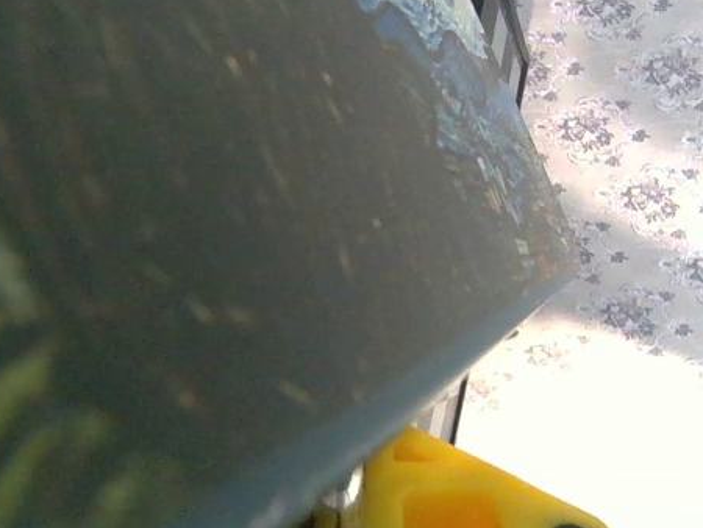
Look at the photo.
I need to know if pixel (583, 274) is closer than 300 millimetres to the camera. No.
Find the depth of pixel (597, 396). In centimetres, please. Around 59.7 centimetres.
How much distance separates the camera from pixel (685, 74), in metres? Around 0.526 metres.
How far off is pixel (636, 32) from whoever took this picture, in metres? Around 0.535 metres.
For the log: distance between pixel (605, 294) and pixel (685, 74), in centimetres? Around 20.0 centimetres.
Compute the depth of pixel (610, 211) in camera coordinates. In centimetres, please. Around 56.7 centimetres.
